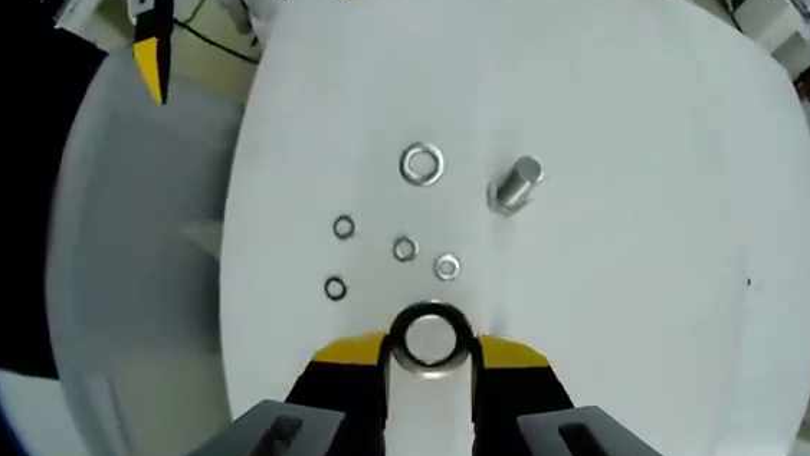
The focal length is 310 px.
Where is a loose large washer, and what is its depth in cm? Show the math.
Position in the image: (423, 160)
Endpoints: (421, 141), (421, 186)
Size in pixels = 186 − 141 = 45 px
Real size ≈ 3.7 cm
Distance from the camera = focal length × real size / size in pixels = 310 × 3.7 / 45 = 25.5 cm
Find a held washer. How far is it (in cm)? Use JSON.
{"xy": [399, 343], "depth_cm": 12.3}
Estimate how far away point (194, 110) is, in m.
0.224
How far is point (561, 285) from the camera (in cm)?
21.4
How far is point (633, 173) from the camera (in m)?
0.230
